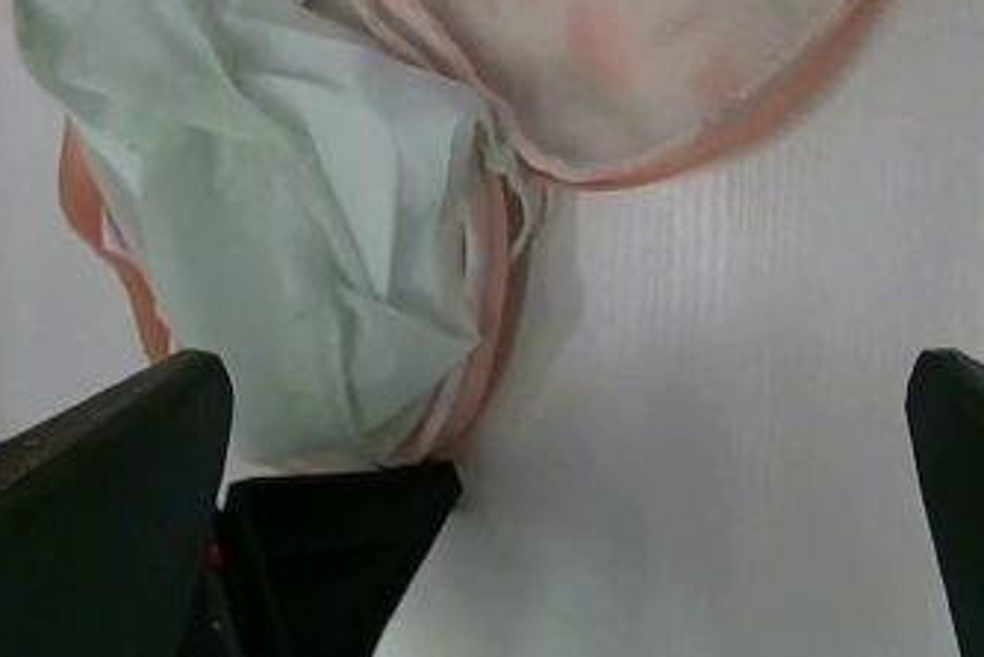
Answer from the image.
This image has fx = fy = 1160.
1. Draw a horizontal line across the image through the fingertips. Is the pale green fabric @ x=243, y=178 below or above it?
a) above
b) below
a
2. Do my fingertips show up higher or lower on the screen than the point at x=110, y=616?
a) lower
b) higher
b
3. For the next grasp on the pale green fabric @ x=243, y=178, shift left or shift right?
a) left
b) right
a
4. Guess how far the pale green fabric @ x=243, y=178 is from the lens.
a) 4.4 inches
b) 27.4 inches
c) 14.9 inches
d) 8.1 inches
c
